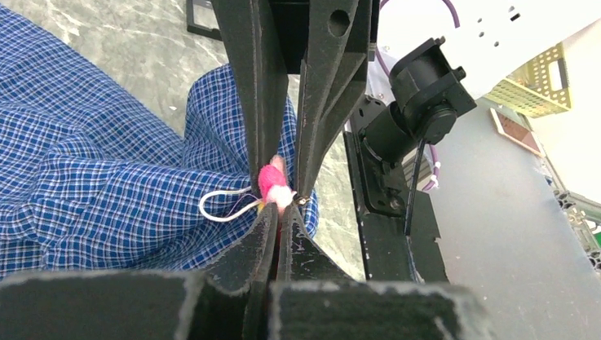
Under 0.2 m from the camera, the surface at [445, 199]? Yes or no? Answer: no
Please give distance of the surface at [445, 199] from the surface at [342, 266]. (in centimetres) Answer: 22.8 cm
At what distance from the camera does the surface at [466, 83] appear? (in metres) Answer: 0.352 m
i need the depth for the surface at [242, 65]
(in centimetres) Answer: 14.9 cm
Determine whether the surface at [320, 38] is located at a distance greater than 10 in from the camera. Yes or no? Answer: no
